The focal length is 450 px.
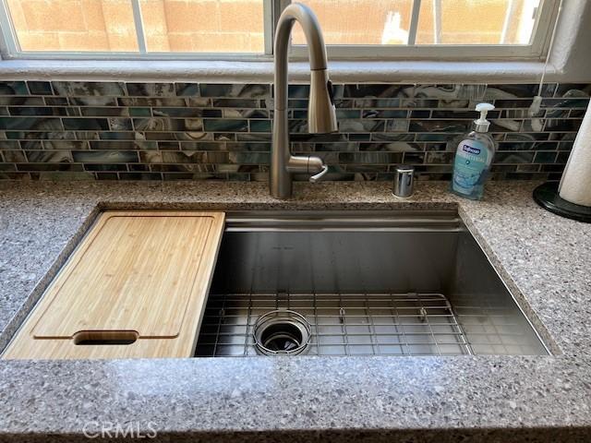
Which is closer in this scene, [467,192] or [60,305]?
[60,305]

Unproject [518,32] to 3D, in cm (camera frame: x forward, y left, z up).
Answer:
(112, -55, 47)

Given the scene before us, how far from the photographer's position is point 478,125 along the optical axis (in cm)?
101

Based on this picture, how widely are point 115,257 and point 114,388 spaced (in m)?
0.36

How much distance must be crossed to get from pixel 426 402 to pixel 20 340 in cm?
60

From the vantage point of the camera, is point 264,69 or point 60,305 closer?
point 60,305

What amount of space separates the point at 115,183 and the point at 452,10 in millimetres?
932

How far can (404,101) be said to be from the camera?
1.07m

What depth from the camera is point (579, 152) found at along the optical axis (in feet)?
3.23

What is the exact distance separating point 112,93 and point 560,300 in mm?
1013

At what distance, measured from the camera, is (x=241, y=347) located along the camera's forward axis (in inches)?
37.1

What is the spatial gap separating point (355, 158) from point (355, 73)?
21cm

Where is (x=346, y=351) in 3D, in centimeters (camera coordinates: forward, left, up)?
(94, -11, -27)

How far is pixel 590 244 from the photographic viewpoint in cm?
91

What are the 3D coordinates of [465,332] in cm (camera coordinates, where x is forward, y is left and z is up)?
(100, -38, -25)

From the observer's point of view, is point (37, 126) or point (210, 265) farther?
point (37, 126)

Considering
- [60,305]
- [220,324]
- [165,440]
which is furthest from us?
[220,324]

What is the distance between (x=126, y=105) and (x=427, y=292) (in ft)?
2.79

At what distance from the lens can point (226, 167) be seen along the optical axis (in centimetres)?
115

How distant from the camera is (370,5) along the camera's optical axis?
3.53 feet

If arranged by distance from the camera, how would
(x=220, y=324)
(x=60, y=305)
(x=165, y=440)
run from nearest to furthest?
(x=165, y=440) < (x=60, y=305) < (x=220, y=324)

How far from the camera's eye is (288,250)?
108 cm

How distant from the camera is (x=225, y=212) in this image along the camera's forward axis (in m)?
1.07
